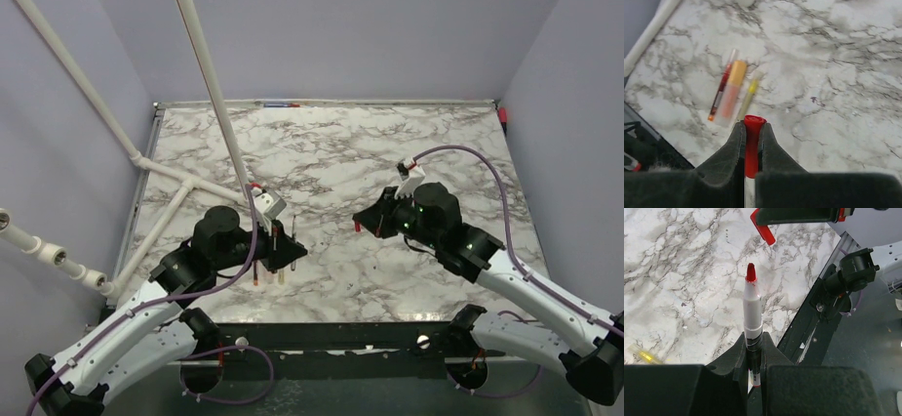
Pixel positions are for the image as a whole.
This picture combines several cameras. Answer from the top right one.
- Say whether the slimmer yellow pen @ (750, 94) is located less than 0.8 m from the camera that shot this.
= Yep
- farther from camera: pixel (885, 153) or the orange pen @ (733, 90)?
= orange pen @ (733, 90)
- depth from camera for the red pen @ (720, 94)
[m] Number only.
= 0.454
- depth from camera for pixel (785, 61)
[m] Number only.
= 0.394
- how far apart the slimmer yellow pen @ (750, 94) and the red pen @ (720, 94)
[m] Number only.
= 0.071
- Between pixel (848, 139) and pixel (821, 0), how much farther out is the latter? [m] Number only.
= 0.054
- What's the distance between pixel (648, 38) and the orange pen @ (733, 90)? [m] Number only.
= 0.330
